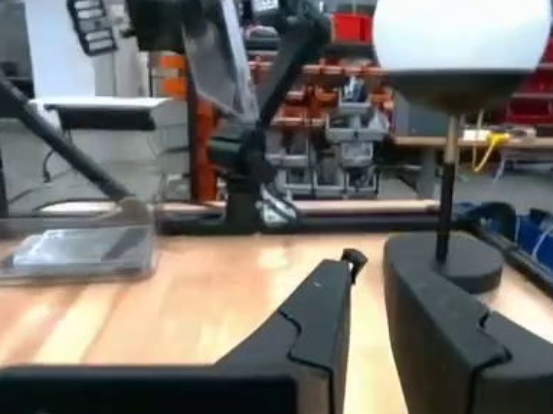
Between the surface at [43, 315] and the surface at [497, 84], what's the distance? 53.0 centimetres
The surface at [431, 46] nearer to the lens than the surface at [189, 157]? Yep
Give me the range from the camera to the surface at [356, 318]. 48.9 centimetres
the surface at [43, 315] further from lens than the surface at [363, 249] Nope
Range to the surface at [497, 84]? 47.0 centimetres
